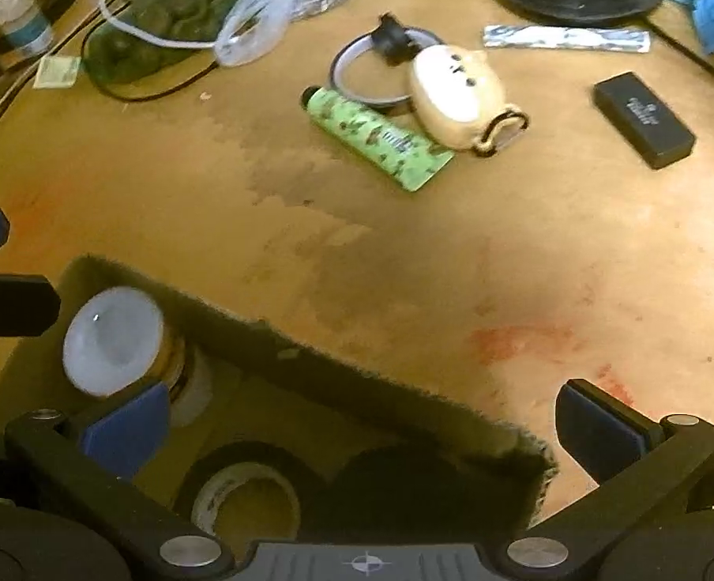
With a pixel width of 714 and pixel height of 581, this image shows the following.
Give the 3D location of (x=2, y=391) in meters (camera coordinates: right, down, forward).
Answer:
(-0.168, 0.051, 0.244)

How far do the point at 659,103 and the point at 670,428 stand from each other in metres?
0.288

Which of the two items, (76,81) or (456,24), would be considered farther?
(76,81)

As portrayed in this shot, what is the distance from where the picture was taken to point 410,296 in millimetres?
306

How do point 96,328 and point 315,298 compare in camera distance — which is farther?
point 315,298

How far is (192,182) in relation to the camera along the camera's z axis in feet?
1.276

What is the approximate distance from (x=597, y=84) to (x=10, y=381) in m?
0.386

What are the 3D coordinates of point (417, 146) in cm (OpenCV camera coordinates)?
(3.5, -8.4, 34.0)

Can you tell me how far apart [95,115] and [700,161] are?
18.44 inches

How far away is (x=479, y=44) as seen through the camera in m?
0.397

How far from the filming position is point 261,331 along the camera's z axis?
22.6 centimetres

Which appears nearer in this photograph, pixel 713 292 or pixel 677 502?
pixel 677 502

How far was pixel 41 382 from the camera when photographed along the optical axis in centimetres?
26.3

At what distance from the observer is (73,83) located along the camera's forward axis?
0.507 meters

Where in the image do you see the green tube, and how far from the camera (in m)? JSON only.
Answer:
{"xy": [380, 136], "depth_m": 0.344}

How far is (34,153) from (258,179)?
247 millimetres

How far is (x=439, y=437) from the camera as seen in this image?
228mm

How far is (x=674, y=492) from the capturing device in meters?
0.069
